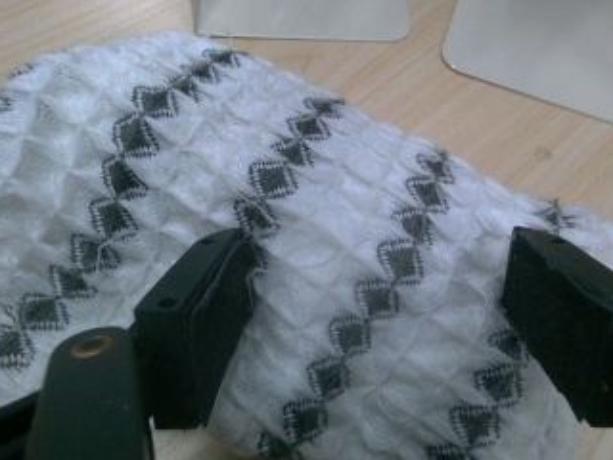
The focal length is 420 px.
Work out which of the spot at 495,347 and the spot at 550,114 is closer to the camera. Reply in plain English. From the camera's viewpoint, the closer of the spot at 495,347 and the spot at 550,114 is the spot at 495,347.
